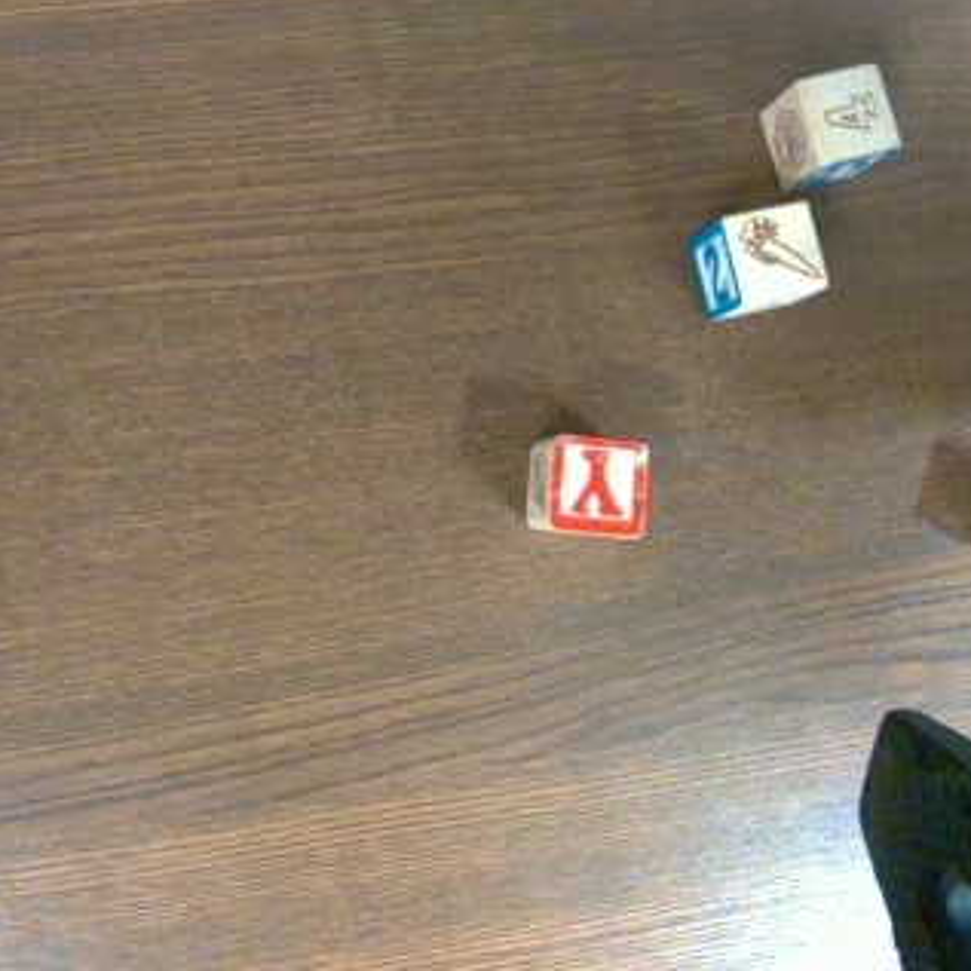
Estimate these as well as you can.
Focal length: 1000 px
Query: how wide the blue-sided cube is?
(A) 29 mm
(B) 20 mm
(C) 41 mm
(D) 14 mm
Result: (C) 41 mm
